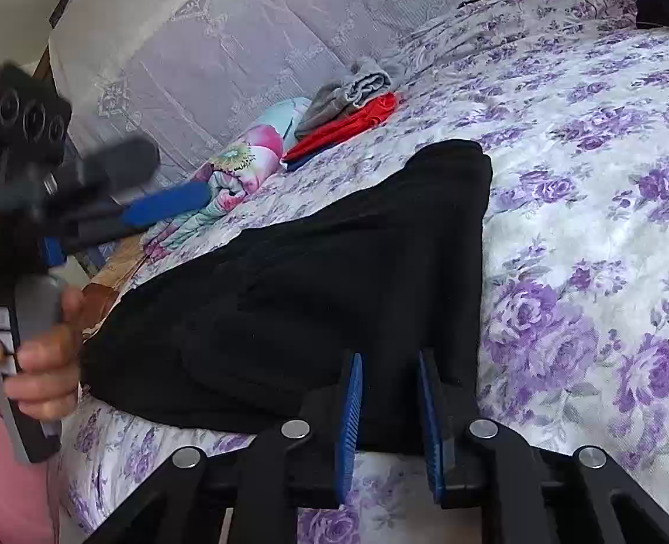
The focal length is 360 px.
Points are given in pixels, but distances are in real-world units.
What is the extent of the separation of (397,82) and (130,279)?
80.9cm

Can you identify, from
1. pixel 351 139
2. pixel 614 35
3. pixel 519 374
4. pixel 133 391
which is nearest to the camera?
pixel 519 374

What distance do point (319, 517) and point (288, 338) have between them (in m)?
0.089

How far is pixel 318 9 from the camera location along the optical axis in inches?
29.76

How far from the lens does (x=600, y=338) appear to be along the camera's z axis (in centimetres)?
8.1

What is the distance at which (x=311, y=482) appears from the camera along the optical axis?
0.067 m

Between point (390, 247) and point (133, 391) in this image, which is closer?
point (390, 247)

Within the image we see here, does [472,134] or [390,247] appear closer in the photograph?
[390,247]

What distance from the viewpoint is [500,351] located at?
0.338ft

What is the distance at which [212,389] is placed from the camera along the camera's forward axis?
175mm

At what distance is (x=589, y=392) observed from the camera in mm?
72

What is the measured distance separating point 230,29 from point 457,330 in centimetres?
106.1

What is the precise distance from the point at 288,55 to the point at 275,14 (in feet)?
0.426

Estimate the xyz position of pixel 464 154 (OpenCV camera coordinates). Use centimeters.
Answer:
(8.2, -7.7, 21.3)

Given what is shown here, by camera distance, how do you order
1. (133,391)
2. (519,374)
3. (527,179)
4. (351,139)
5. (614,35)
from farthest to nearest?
1. (351,139)
2. (614,35)
3. (133,391)
4. (527,179)
5. (519,374)

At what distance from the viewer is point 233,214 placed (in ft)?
1.924

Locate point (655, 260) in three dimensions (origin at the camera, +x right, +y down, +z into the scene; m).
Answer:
(0.105, -0.004, 0.084)

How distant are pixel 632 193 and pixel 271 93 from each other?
3.271ft

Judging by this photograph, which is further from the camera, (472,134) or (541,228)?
(472,134)

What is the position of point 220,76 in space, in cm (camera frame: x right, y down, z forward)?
(-35.8, -56.7, 91.8)

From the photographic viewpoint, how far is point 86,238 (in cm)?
18.4

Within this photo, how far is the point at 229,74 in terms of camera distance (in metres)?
0.912

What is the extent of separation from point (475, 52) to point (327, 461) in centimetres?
74.6
